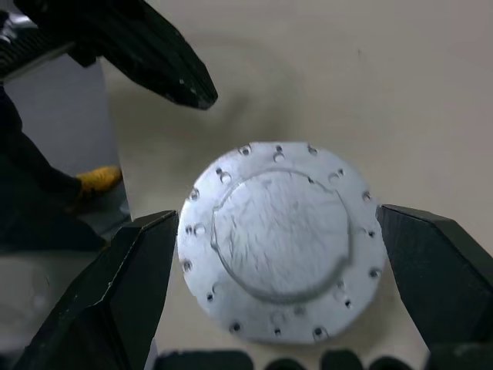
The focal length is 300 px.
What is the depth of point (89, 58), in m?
0.150
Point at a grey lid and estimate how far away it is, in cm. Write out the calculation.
Pixel: (281, 239)
Edges: (281, 142), (281, 343)
Span in the image = 343 - 142 = 201 px
Actual span ≈ 8.3 cm
Depth = focal length × actual span / span in the image = 300 × 8.3 / 201 = 12.4 cm
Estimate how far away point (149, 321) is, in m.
0.074
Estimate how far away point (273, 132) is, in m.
0.198
